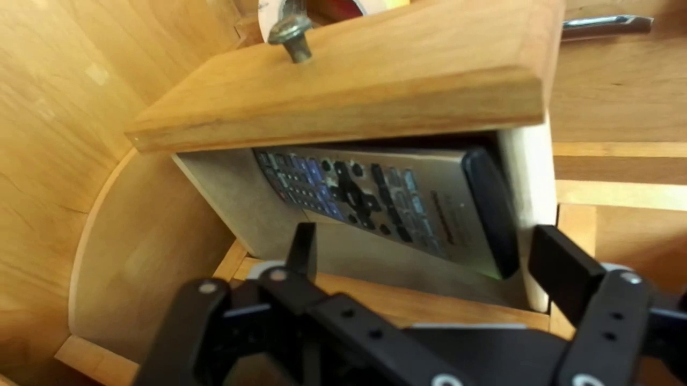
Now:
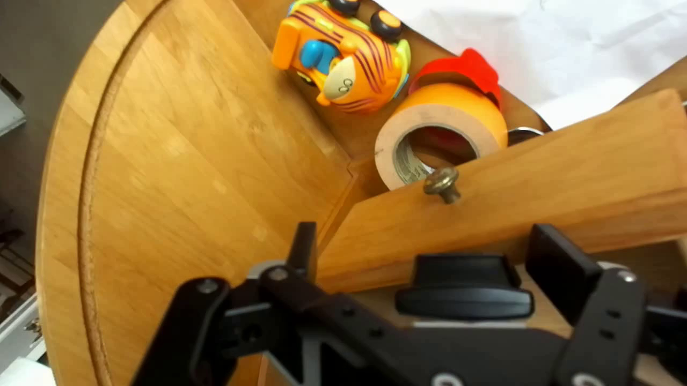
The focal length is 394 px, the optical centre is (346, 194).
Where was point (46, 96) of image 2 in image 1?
out of view
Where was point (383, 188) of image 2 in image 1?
hidden
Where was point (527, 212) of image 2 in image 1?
[361, 78]
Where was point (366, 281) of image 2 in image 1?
[189, 141]
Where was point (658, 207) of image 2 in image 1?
[485, 85]
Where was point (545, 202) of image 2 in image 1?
[384, 69]
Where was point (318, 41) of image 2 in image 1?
out of view
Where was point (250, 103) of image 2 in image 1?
out of view
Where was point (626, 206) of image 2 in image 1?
[455, 81]
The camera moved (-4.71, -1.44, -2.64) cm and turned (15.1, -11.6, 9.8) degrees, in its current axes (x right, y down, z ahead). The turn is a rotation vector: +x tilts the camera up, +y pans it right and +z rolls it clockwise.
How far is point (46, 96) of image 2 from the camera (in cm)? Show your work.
In image 1: out of view, so can't triangulate
Depth ≈ 182.1 cm
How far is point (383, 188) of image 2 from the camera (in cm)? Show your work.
In image 1: hidden, so can't triangulate
Depth ≈ 48.4 cm
